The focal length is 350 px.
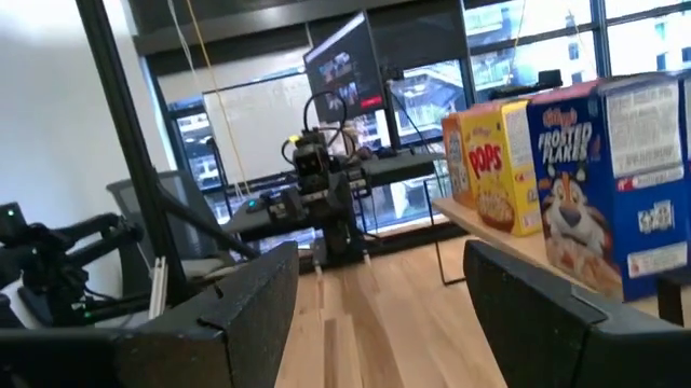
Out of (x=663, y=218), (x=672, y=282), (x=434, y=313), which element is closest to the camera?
(x=672, y=282)

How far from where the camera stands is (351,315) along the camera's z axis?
55.1cm

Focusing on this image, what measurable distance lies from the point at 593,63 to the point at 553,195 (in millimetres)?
4527

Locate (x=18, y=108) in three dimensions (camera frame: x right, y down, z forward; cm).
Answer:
(-198.7, -51.2, 206.1)

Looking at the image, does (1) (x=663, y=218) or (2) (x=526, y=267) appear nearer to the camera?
(2) (x=526, y=267)

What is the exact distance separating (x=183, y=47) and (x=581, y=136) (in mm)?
3865

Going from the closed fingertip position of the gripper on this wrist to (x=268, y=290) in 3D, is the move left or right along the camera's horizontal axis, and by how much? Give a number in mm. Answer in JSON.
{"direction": "left", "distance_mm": 30}

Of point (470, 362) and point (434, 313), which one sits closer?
point (470, 362)

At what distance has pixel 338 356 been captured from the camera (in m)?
0.455

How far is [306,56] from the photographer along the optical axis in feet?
5.127

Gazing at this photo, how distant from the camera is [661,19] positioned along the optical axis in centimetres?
366.9

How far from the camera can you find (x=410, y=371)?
39.9cm

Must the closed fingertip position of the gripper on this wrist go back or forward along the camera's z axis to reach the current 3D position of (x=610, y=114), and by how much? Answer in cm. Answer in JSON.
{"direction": "forward", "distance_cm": 6.7}

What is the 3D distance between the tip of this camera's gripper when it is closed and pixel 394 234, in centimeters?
75.5

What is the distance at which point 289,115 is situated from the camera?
345.3 centimetres

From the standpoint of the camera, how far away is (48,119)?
226.9cm

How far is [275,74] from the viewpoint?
340.7 centimetres

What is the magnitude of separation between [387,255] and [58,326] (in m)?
0.727

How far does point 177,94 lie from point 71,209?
1.553 m

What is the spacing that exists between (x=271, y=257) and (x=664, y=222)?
8.27 inches

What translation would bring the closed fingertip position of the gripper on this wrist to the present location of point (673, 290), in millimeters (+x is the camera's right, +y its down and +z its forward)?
(134, 25, 48)

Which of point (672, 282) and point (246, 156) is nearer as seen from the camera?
point (672, 282)

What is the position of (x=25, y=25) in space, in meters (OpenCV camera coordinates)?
(-2.045, -1.055, 2.168)

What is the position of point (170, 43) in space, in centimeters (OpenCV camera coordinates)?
(-173.5, -143.1, 329.0)

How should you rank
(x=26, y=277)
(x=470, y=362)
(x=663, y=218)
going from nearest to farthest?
1. (x=663, y=218)
2. (x=470, y=362)
3. (x=26, y=277)

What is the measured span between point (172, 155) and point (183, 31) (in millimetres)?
1190

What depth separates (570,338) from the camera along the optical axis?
0.060 meters
